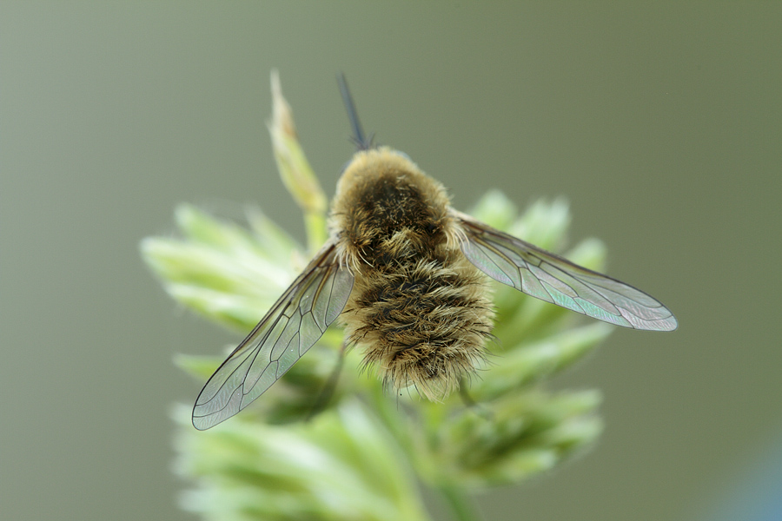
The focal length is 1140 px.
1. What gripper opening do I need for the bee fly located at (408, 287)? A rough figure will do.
2 centimeters
